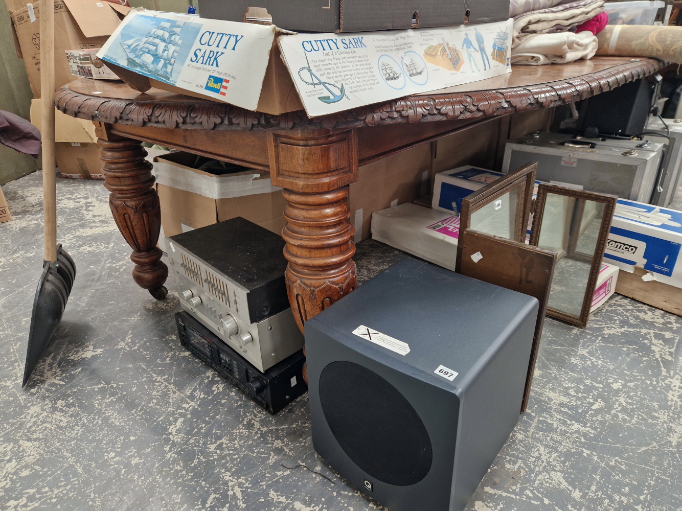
> How far are pixel (82,317) and the blue and white box at (459,186) from each other? Use feet.
3.5
> Depth order question: does the folded blanket at (554,48) come after pixel (389,400) going away from the camera? True or false?
true
> Depth order question: does pixel (570,256) come after the blue and white box at (459,186) going away from the camera? True or false?
false
> Guess how far pixel (82,317) is from the lens. Use feet.
4.3
> From where this photo was taken, how far away is pixel (628,52)? Use feet.
4.4
> What distance separates the folded blanket at (554,48) from pixel (570,256)? Use feet.
1.6
> If I drew a straight line from pixel (628,52) to pixel (389,400), how long would it be? Use feet.
3.7
